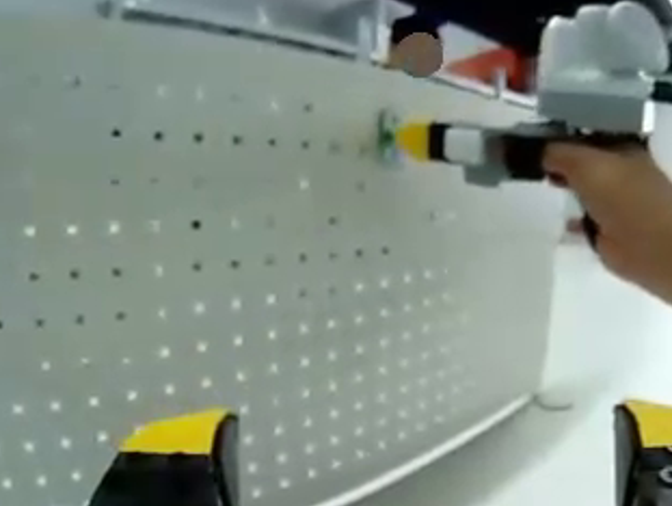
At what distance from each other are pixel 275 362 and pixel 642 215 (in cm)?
25.1

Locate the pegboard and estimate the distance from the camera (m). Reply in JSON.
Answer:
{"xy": [154, 273], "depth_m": 0.260}

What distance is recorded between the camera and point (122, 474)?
3.23 inches

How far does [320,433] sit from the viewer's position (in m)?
0.351

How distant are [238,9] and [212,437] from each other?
3.011 m

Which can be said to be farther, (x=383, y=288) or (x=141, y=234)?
(x=383, y=288)

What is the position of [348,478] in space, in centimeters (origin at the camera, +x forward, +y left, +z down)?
(37.7, -0.4, 20.2)

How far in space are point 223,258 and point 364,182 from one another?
121mm

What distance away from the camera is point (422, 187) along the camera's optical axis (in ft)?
1.236

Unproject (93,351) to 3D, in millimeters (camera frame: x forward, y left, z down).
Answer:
(243, 145, 61)

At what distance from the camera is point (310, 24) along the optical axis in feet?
9.575

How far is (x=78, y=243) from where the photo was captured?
23.1 centimetres

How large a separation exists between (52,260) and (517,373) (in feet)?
1.641

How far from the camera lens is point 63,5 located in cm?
196.1

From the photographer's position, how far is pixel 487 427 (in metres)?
0.495

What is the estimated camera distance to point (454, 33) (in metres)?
3.775

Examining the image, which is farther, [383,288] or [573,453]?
[573,453]

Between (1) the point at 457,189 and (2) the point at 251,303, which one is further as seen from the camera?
(1) the point at 457,189
